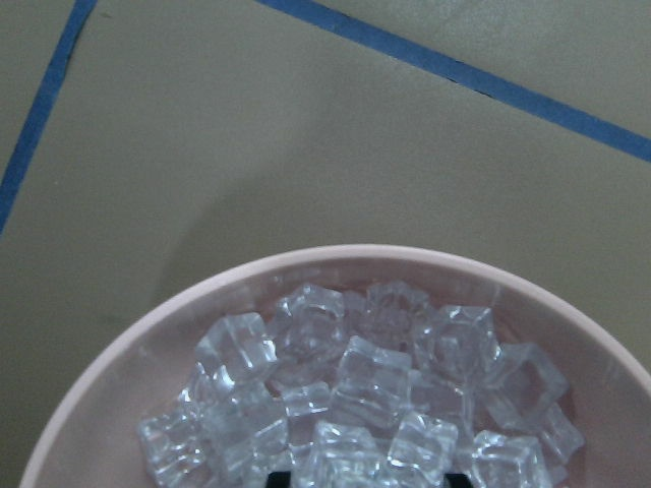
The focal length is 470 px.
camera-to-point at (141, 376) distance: 156 mm
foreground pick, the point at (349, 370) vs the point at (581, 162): the point at (349, 370)
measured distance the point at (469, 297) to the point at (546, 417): 55 mm
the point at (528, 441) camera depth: 168 mm
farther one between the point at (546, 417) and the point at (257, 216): the point at (257, 216)
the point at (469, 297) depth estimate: 157 mm
